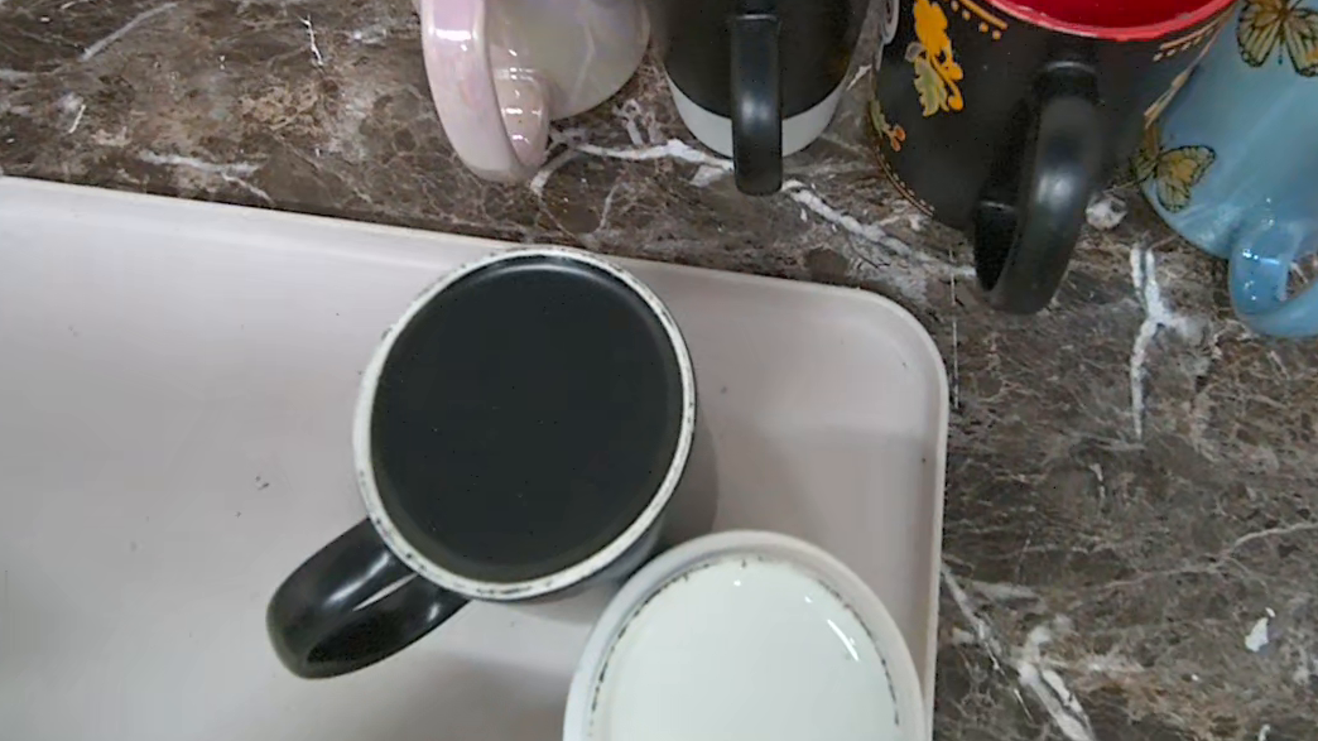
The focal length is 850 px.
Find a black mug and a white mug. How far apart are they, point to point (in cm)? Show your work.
Black mug: at (522, 437), depth ~ 19.6 cm
White mug: at (740, 737), depth ~ 18.8 cm
Offset across the image ~ 7.9 cm
Depth offset = 19.6 - 18.8 = 0.8 cm
Distance = sqrt(offset across the image**2 + depth offset**2) = sqrt(7.9**2 + 0.8**2) = 7.9 cm
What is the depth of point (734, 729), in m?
0.19
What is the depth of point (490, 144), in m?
0.26
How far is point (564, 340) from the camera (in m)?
0.20
